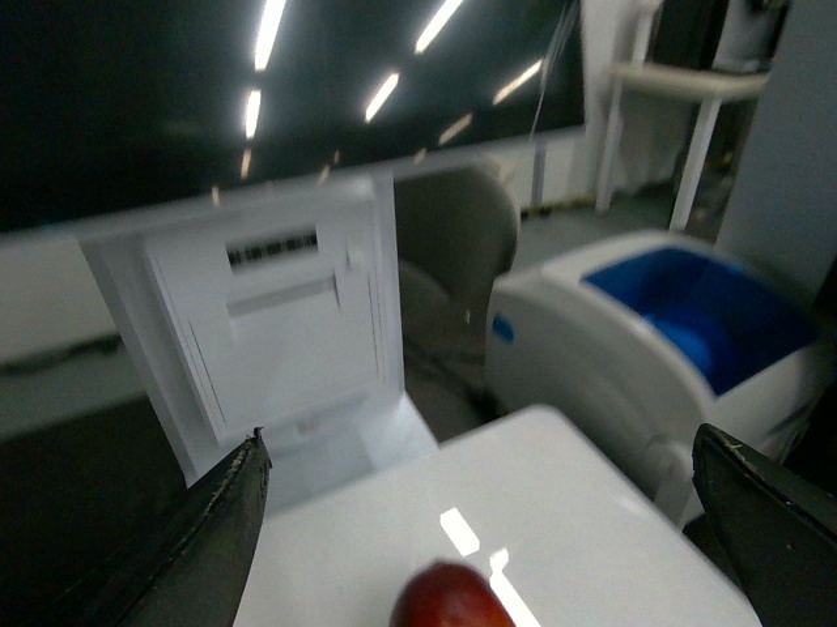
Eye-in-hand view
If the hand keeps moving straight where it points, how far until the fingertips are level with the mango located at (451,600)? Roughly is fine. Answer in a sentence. Moving straight along its axis, the tool tip reaches the level of the mango located at (451,600) after 7cm.
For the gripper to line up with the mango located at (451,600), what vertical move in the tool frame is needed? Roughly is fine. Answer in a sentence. The end-effector-frame vertical offset from the gripper line to the mango located at (451,600) comes out to 16cm down.
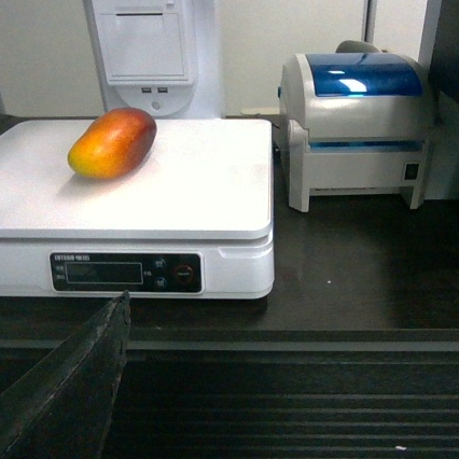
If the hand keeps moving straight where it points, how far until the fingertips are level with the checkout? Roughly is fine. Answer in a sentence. Moving straight along its axis, the tool tip reaches the level of the checkout after 20cm.
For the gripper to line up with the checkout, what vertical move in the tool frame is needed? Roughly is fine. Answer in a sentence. The end-effector-frame vertical offset from the gripper line to the checkout comes out to 30cm down.
